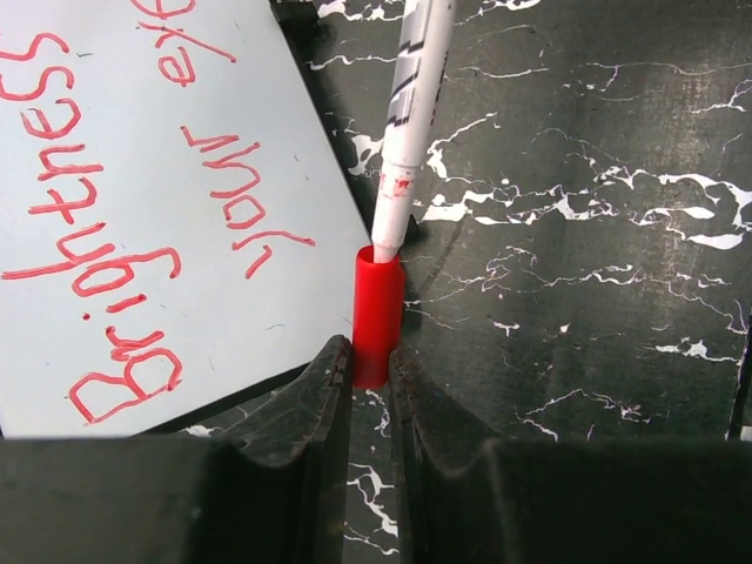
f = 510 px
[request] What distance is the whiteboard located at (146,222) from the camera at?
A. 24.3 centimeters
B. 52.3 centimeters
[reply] A.
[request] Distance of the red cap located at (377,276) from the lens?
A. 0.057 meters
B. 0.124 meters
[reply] B.
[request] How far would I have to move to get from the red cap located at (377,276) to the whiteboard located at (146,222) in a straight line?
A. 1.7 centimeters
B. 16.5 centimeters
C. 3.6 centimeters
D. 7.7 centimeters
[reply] B.
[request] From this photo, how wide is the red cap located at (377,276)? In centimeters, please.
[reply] 1.2 centimeters
